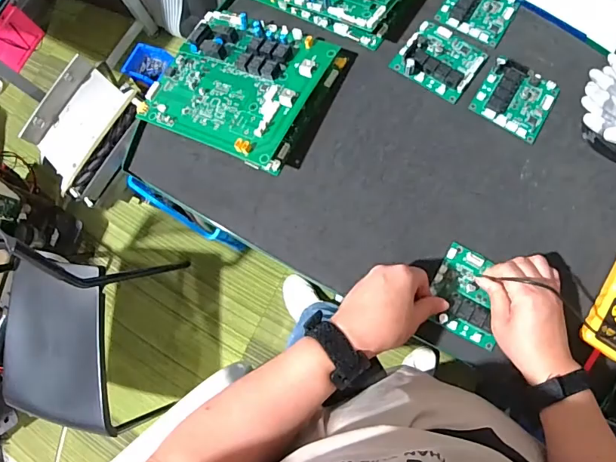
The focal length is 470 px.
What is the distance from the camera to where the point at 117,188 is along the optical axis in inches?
50.86

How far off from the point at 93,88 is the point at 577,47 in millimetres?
1132

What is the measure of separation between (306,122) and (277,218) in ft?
0.383

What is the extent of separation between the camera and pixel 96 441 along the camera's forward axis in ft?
4.466

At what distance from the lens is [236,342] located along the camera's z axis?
1365mm

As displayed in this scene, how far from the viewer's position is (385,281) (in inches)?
16.29

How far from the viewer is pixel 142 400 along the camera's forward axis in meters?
1.379

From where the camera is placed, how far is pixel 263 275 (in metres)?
1.380

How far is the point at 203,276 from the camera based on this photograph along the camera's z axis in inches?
55.65

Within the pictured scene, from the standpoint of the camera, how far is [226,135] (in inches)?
20.23

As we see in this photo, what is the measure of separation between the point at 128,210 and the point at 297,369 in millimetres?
1288

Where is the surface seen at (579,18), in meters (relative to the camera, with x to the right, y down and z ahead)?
(0.529, -0.471, 0.778)

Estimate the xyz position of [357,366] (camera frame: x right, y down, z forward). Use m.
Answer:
(0.038, 0.111, 0.369)

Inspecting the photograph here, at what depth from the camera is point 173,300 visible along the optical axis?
1.439m

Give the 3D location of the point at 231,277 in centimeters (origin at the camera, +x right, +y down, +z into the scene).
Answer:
(-23.5, 13.5, 139.6)

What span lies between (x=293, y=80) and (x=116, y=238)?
114.5cm
